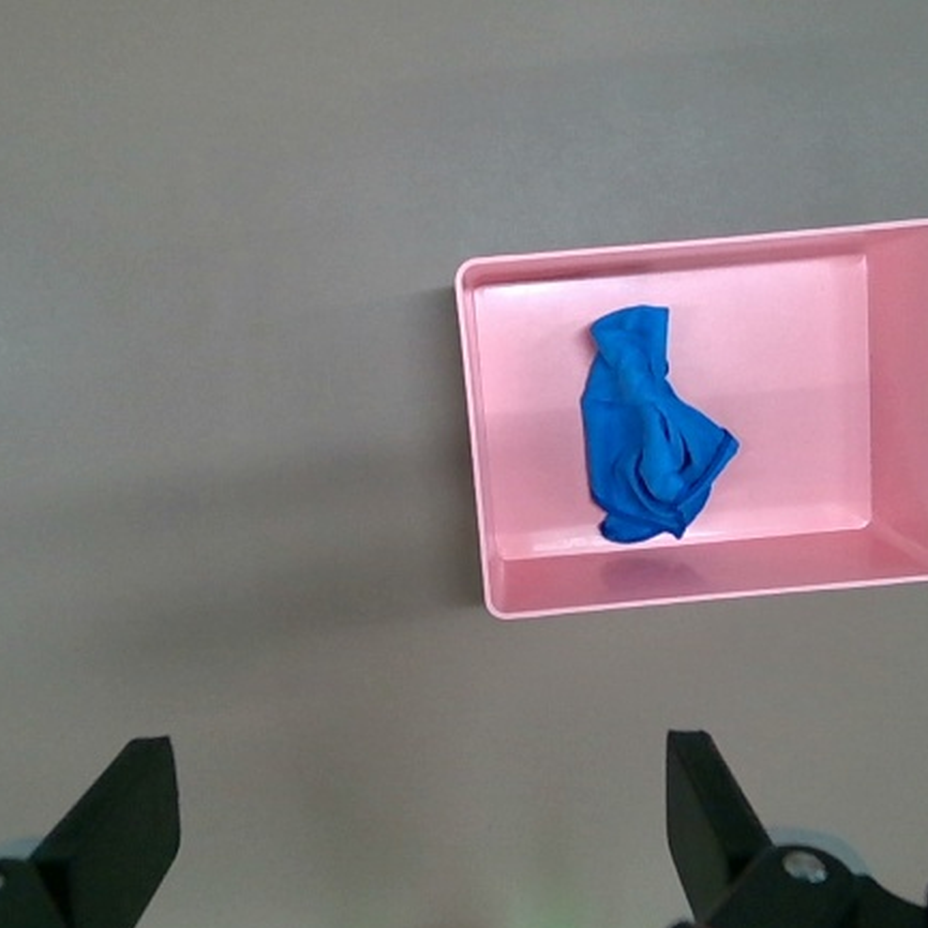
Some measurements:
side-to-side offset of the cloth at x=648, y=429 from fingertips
5.3 inches to the right.

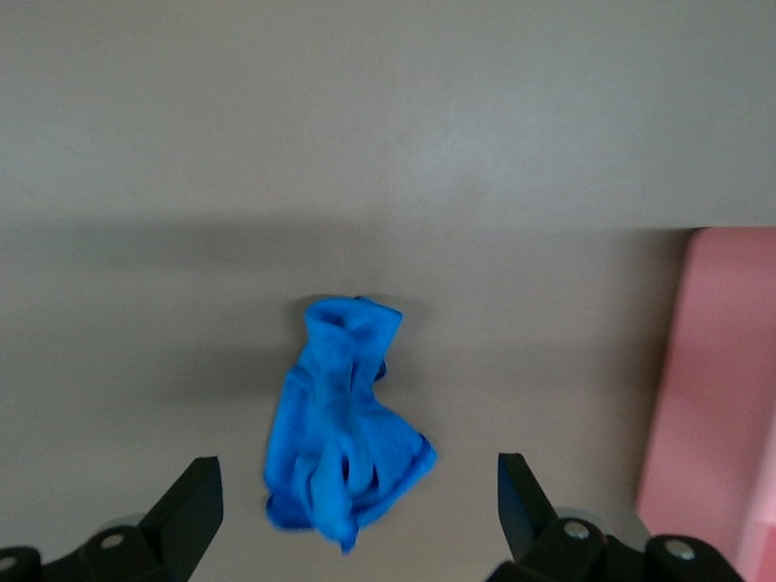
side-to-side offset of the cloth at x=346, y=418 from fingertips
0.5 inches to the left.

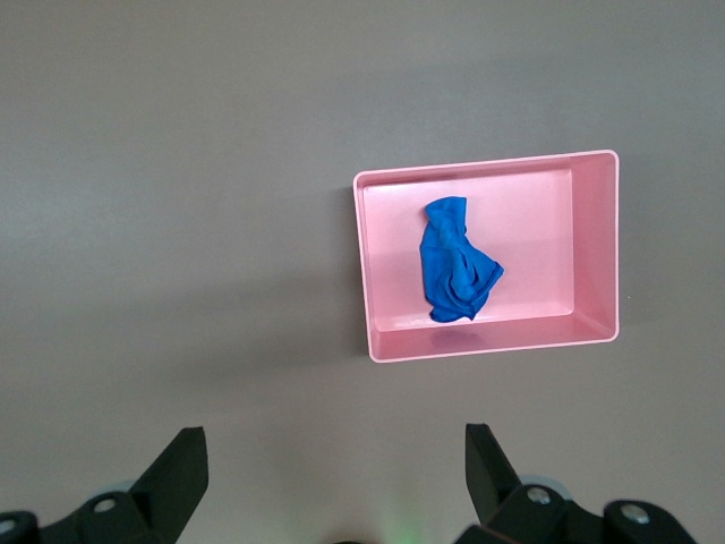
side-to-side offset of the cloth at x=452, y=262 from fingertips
5.1 inches to the right.

